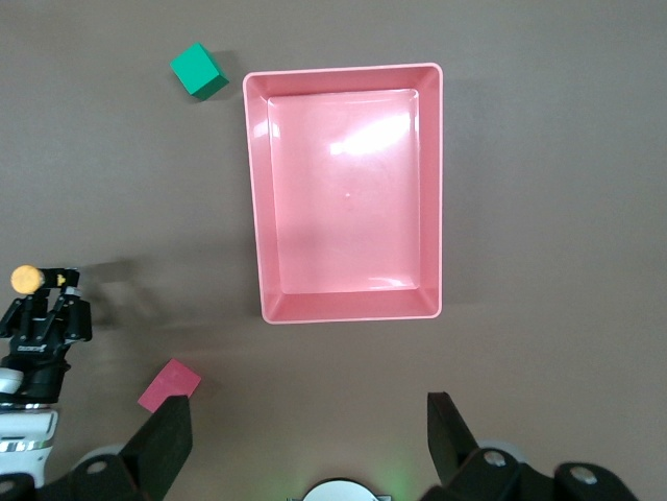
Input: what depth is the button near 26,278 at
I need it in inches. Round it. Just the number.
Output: 19
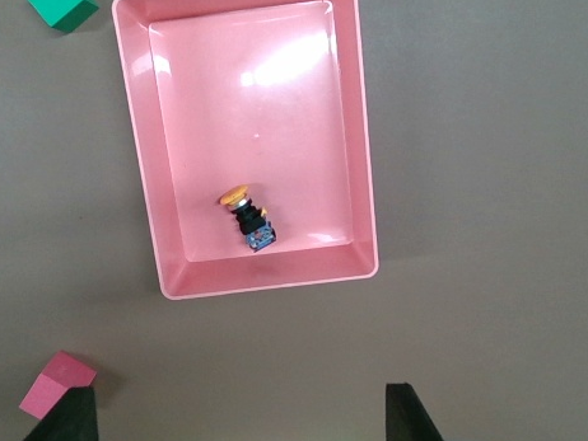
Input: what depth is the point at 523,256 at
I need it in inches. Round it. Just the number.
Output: 26
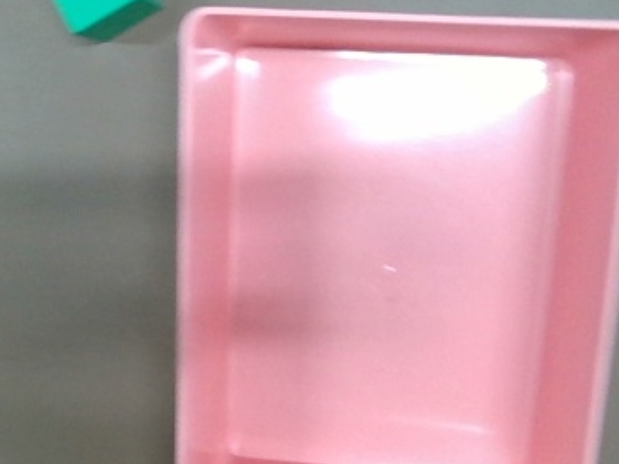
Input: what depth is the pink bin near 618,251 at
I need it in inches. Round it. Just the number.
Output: 15
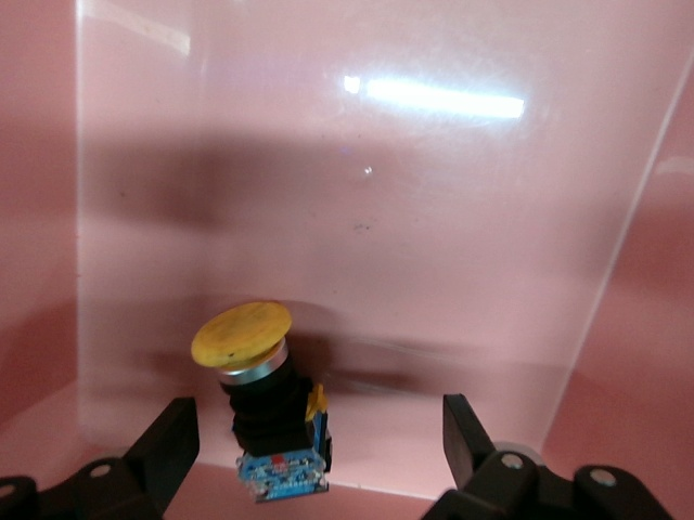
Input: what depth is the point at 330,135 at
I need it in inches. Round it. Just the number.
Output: 6
